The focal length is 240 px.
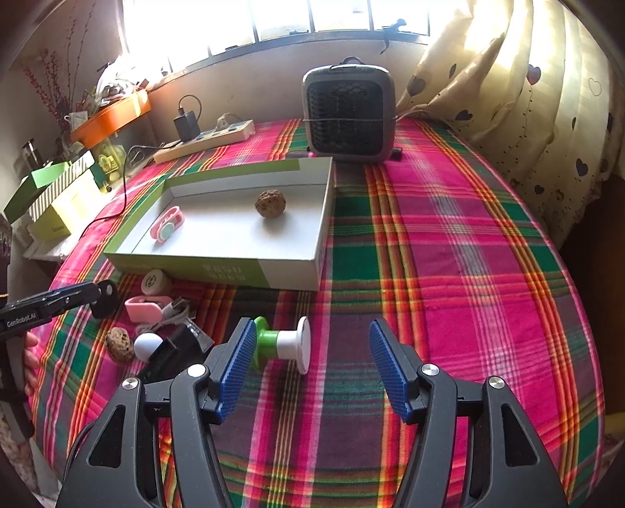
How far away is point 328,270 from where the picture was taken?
0.188 meters

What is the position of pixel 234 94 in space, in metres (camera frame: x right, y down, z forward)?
(-0.199, -0.438, 0.495)

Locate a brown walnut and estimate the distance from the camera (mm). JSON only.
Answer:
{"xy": [270, 204], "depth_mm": 223}

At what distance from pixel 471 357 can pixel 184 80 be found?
0.803 m

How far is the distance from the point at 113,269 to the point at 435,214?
0.381 meters

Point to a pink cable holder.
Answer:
(145, 309)

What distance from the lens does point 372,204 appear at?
0.237 m

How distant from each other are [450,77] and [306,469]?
63.3 cm

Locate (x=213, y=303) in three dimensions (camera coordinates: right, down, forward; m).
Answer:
(-0.078, 0.033, 0.181)

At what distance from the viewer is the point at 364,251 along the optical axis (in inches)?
7.73

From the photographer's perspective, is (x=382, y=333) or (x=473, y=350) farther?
(x=473, y=350)

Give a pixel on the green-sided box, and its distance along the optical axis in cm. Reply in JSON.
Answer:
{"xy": [219, 270], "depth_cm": 17.4}

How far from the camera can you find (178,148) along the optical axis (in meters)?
0.441

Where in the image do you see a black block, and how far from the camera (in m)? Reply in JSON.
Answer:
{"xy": [176, 352], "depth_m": 0.131}

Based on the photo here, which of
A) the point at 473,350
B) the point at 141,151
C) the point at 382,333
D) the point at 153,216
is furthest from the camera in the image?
the point at 141,151

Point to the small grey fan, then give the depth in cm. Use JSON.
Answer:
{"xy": [348, 117], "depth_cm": 24.8}

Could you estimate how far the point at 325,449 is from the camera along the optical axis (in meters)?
0.105

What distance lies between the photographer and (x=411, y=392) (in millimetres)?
67

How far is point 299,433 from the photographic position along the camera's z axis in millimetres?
113

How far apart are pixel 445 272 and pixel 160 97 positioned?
80.7 cm

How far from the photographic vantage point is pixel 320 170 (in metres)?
0.254

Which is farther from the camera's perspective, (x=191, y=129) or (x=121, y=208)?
(x=191, y=129)

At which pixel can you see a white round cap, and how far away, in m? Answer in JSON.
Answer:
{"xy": [154, 282], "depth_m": 0.179}
